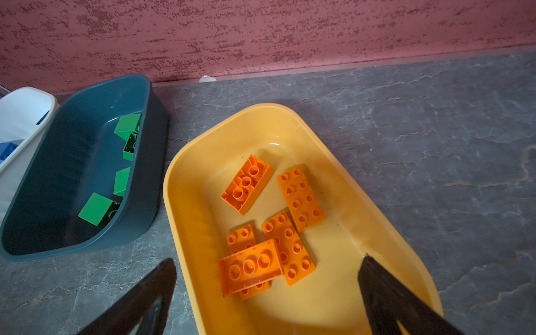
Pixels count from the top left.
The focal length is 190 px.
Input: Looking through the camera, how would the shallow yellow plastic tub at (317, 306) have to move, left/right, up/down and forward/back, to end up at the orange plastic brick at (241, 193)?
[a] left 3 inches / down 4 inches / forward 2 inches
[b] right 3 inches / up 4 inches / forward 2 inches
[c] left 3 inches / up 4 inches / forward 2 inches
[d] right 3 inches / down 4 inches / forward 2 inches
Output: c
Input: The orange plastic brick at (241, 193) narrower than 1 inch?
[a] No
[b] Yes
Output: a
